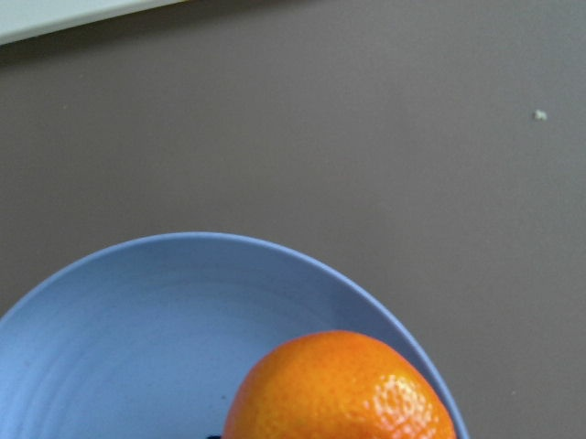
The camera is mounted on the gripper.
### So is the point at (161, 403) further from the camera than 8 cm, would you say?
Yes.

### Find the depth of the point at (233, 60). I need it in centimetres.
I'd say 22.5 cm.

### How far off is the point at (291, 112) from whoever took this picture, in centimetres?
Approximately 22.0 cm.

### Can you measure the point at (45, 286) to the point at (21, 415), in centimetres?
6.6 cm or so.

